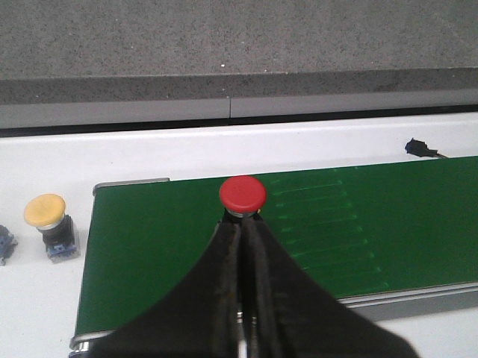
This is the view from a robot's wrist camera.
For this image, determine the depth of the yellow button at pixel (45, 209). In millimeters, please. About 359 millimeters.
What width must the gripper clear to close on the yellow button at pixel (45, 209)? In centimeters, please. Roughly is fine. 4 centimeters, roughly.
